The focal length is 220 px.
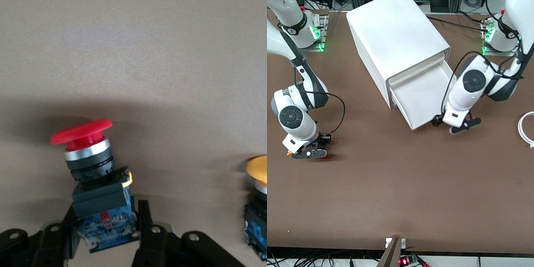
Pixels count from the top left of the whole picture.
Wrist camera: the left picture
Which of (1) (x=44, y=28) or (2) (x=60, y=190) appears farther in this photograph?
(2) (x=60, y=190)

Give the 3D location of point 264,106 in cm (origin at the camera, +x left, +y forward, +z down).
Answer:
(-9.8, 16.3, -2.0)

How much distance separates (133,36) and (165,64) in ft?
0.09

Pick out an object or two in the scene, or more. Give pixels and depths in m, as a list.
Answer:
- red-capped button [93,184]: 0.132 m

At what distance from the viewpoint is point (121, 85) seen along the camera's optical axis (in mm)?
147

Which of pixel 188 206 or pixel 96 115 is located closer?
pixel 96 115

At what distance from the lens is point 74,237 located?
128 millimetres

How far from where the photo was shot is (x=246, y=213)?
0.17m

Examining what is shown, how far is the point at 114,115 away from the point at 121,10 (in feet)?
0.23

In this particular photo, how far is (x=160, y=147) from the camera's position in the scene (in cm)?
15.9

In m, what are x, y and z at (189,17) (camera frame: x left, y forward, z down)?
(-0.037, 0.144, -0.077)

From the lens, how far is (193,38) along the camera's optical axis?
0.15m

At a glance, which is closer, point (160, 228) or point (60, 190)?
point (160, 228)

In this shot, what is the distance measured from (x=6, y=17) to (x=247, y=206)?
0.721ft

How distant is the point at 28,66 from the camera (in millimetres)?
138

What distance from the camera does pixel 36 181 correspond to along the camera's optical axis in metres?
0.15

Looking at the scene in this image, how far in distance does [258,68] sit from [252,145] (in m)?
0.06

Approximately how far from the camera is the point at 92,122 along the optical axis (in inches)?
5.25
